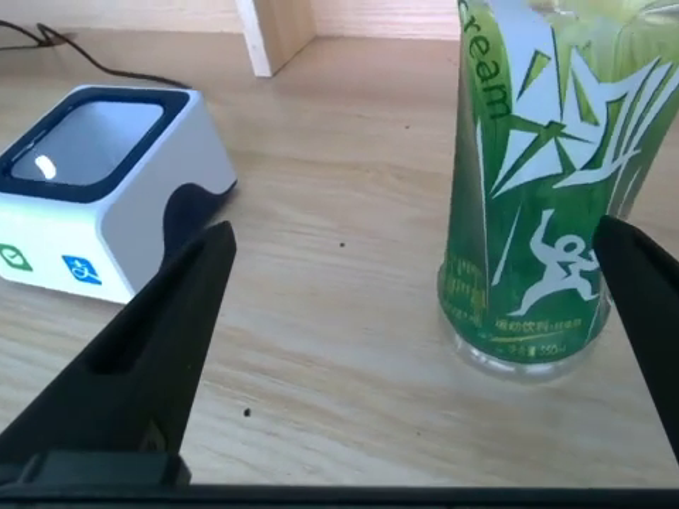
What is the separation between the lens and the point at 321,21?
1.604ft

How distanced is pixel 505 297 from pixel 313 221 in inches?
5.91

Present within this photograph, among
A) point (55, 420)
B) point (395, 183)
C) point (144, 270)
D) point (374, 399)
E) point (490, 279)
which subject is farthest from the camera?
point (395, 183)

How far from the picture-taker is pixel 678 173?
0.263 meters

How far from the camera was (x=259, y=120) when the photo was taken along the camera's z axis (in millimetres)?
384

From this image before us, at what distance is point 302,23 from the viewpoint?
477mm

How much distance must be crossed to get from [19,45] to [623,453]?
2.405 feet

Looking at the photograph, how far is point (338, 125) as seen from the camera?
35.9 centimetres

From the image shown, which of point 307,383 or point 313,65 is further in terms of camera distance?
point 313,65

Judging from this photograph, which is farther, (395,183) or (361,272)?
(395,183)

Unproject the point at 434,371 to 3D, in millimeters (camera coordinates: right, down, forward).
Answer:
(42, 52, 201)

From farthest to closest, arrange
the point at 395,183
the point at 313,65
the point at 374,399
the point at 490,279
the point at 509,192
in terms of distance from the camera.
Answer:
1. the point at 313,65
2. the point at 395,183
3. the point at 374,399
4. the point at 490,279
5. the point at 509,192

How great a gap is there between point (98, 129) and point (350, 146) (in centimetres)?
15.5

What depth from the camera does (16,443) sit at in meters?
0.069

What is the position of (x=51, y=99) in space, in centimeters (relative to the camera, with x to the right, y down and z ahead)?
(-26.7, -14.5, 46.0)

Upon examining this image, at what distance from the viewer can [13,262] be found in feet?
0.849

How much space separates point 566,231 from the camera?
0.431ft

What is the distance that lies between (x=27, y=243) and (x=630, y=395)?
11.24 inches

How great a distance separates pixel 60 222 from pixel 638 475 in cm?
26.2

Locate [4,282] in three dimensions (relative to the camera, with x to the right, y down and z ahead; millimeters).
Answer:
(-192, 16, 286)

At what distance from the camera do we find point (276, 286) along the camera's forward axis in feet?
0.817

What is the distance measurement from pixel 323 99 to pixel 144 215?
20.3cm

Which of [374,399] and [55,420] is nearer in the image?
[55,420]
